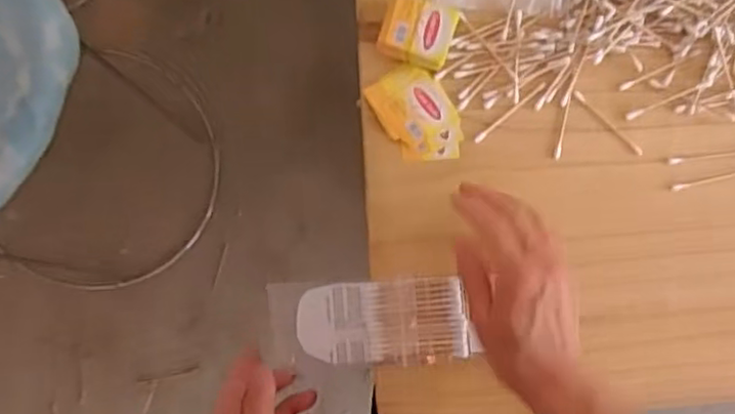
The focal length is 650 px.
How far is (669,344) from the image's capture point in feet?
1.52

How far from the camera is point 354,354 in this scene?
47.2cm

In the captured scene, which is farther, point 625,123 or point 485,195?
point 625,123

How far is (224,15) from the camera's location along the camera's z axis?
101.1 centimetres

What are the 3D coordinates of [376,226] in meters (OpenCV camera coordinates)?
(0.009, 0.016, 0.489)

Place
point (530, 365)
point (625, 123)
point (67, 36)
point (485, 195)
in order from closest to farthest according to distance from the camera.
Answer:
point (530, 365)
point (485, 195)
point (625, 123)
point (67, 36)

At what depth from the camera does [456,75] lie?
1.642ft

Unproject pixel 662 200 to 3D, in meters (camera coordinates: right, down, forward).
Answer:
(0.227, -0.006, 0.477)

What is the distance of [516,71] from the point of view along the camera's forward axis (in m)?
0.50

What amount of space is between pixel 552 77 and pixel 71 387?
805 millimetres

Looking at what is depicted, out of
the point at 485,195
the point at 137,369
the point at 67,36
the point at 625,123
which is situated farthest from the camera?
the point at 137,369

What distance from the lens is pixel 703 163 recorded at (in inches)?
18.79

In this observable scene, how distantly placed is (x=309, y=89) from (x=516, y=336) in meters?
0.67

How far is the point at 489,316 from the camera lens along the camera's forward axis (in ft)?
1.29

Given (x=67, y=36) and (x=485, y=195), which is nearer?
(x=485, y=195)

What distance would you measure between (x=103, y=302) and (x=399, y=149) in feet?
2.13

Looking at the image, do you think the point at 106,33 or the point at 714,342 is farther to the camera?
the point at 106,33

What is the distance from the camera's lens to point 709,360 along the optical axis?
462 mm

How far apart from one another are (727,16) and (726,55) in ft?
0.09

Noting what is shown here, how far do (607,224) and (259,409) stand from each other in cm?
28.1

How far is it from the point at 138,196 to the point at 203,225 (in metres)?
0.09

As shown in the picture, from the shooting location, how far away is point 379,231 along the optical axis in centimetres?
48.9

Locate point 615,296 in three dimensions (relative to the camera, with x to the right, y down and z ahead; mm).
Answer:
(187, 67, 465)
